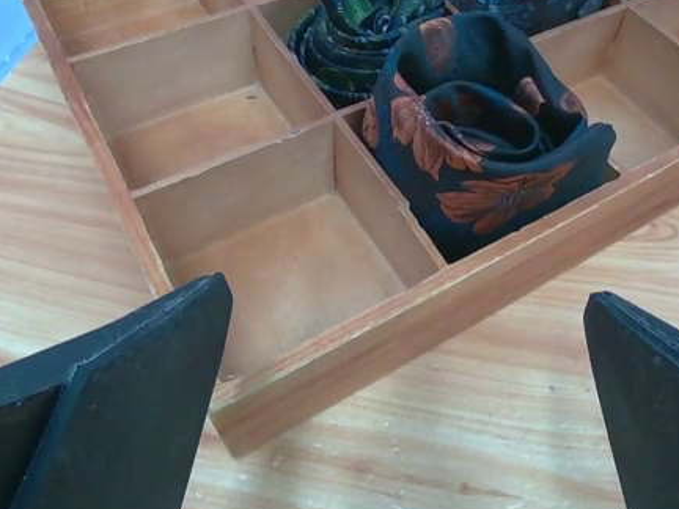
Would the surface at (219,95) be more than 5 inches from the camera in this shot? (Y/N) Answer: Y.
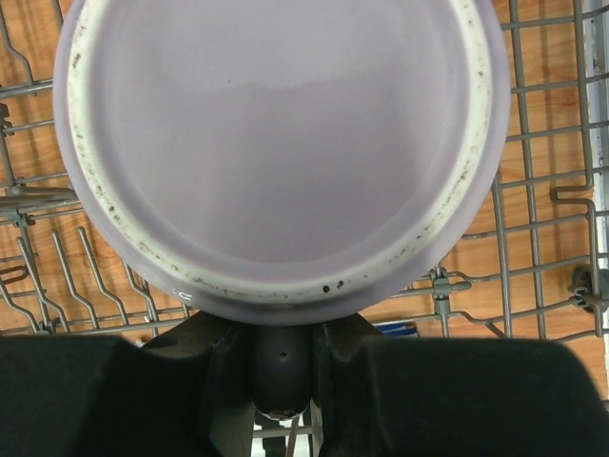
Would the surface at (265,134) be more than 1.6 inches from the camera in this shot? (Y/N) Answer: Y.
